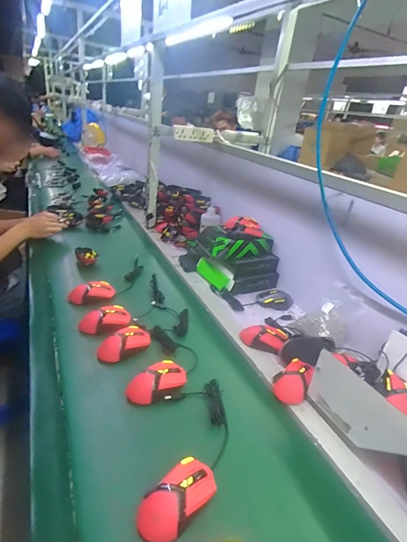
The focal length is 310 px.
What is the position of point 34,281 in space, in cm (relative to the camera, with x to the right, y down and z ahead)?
(-52.7, 3.3, 97.4)

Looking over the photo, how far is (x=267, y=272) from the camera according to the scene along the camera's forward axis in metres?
1.062

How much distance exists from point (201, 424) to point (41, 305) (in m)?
0.549

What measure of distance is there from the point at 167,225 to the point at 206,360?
0.859 m

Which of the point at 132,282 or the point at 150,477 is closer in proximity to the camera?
the point at 150,477

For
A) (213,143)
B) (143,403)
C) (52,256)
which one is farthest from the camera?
(213,143)

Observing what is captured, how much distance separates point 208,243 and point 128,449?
28.78 inches

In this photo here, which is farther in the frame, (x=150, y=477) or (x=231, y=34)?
(x=231, y=34)

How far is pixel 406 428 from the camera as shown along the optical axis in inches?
18.46

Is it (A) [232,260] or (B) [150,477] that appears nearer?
(B) [150,477]

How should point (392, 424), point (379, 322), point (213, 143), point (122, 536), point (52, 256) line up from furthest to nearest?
point (213, 143)
point (52, 256)
point (379, 322)
point (392, 424)
point (122, 536)

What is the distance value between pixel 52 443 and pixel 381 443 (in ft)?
1.796

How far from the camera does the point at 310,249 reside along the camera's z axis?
1.424 meters

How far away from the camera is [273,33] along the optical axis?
2225 millimetres

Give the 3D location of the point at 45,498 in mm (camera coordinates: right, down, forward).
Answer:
(-235, 339, 466)

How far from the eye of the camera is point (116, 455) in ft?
1.774

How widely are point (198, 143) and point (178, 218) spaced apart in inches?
13.60

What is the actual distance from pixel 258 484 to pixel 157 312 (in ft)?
1.626

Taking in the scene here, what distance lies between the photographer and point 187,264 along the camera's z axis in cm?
116.7

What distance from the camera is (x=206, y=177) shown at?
156.7cm

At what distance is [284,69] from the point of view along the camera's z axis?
1.528 metres

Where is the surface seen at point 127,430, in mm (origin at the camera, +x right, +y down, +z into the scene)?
(-140, 294, 578)

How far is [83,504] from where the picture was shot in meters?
0.475
